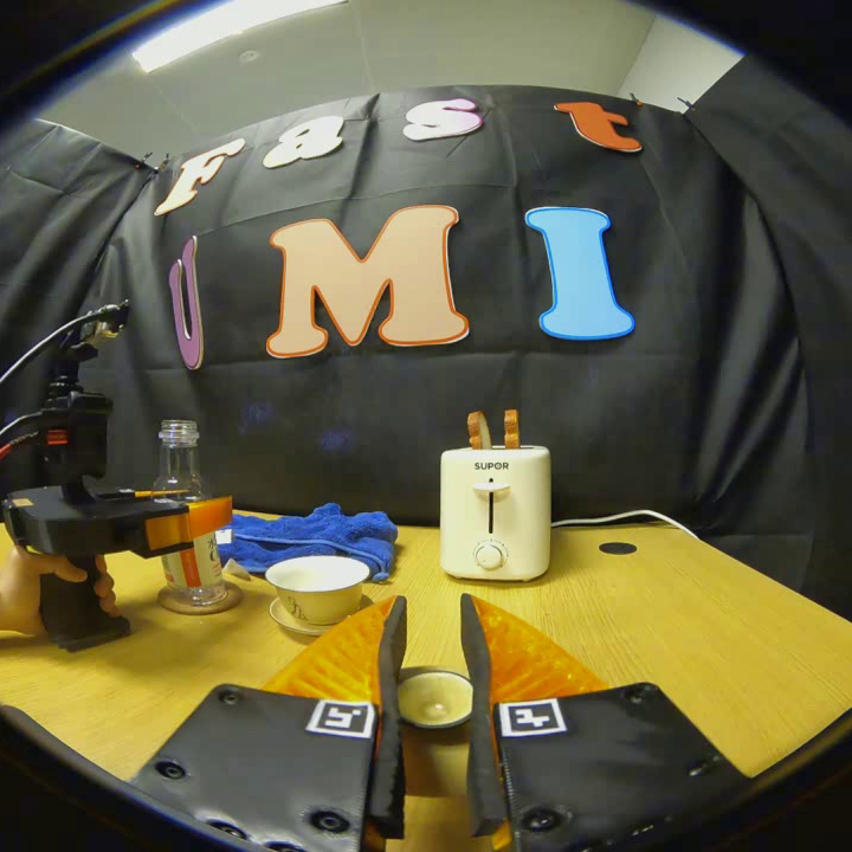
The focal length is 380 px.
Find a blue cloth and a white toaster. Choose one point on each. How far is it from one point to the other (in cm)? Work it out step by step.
Blue cloth: at (328, 534), depth ≈ 43.2 cm
White toaster: at (497, 481), depth ≈ 39.5 cm
Gap in the image plane ≈ 21.3 cm
Depth gap = 43.2 - 39.5 = 3.7 cm
Total distance = √(gap in the image plane² + depth gap²) = √(21.3² + 3.7²) = 21.6 cm
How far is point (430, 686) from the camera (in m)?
0.087
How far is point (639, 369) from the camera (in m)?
0.556
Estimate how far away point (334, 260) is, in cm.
62.1
